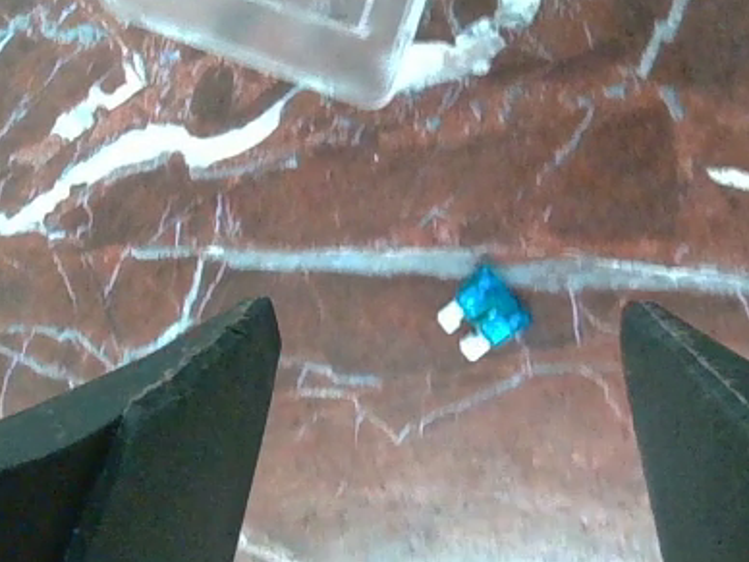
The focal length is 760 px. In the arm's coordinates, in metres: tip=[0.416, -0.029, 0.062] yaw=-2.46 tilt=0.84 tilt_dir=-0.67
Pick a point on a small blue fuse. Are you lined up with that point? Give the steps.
Small blue fuse: at (483, 302)
Spot straight below the gripper: (478, 278)
Offset right in the image ≈ 0.001 m
Offset up in the image ≈ -0.006 m
Image right, in the arm's axes = (cos(yaw), sin(yaw)) = (cos(-2.46), sin(-2.46)) = (-0.777, -0.630)
Image up, in the arm's axes = (-sin(yaw), cos(yaw)) = (0.630, -0.777)
Move = offset right × image right + offset up × image up = 0.001 × (-0.777, -0.630) + (-0.006) × (0.630, -0.777) = (-0.005, 0.004) m
Target = tip + move = (0.416, -0.029) + (-0.005, 0.004) = (0.411, -0.025) m
Length of the move = √((-0.005)² + 0.004²) = 0.006 m
Lined up (within 0.02 m)? 0.006 < 0.02, so yes
